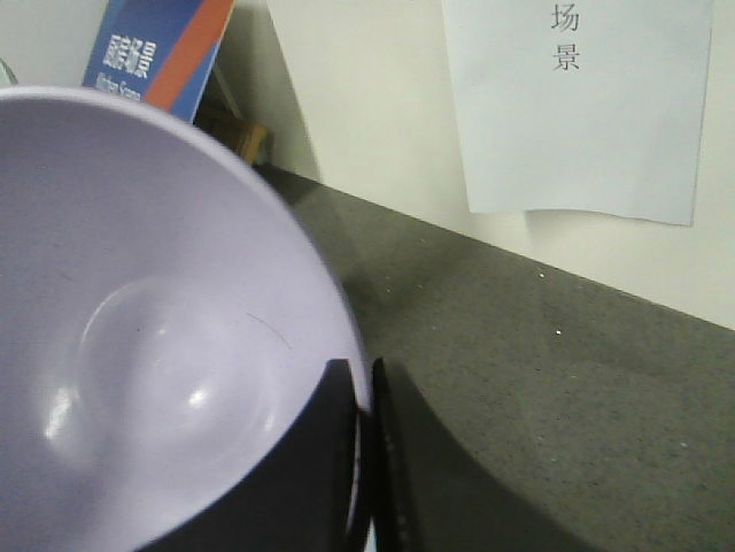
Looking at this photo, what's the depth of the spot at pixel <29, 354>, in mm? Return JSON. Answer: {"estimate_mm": 151}
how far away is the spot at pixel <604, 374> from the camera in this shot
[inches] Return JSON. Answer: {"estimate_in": 22.2}
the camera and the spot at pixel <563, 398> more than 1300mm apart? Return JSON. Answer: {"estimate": false}
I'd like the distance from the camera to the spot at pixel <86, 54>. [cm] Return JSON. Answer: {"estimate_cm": 101.6}
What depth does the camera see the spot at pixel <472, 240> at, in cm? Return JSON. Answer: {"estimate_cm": 78.0}
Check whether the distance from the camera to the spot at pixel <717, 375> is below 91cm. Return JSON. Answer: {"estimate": true}
